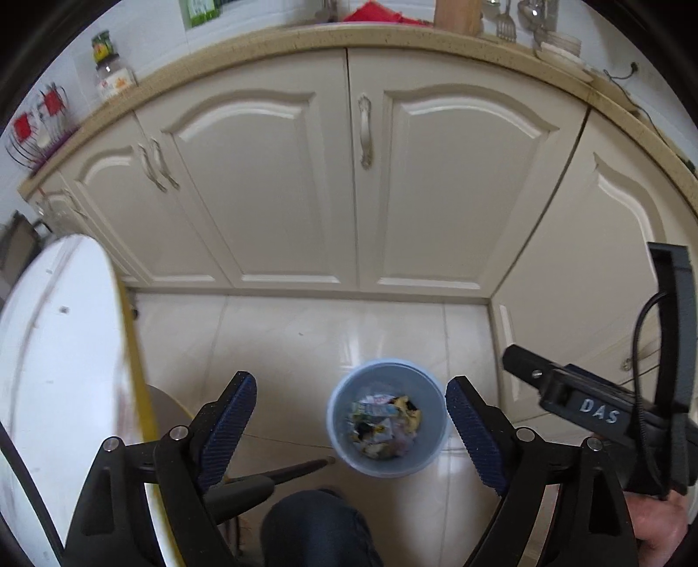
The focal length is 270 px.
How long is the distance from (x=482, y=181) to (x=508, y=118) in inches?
6.17

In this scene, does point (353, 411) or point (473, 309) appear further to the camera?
point (473, 309)

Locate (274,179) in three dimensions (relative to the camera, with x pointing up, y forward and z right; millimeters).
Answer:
(273, 531, -157)

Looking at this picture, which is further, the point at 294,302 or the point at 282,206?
the point at 294,302

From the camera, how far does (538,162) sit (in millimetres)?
412

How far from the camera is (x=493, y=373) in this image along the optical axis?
2.697 ft

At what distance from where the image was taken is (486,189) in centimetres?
50.4

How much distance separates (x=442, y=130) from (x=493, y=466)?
0.511m

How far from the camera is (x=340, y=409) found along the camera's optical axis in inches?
24.49

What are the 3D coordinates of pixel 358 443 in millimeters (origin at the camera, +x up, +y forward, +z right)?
(-361, 715, 24)

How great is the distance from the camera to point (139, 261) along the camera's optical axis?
780 mm

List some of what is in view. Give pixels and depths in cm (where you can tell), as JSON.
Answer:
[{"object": "round pale-blue plastic waste bin", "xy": [345, 454]}, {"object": "glossy cream tiled floor", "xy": [306, 332], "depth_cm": 93.1}]

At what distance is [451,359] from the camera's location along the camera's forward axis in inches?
33.75

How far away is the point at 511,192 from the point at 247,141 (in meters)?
0.549

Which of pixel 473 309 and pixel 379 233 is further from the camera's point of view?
pixel 473 309

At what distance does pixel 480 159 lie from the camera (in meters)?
0.443

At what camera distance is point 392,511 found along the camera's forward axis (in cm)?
64.3

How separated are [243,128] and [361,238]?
0.384 meters
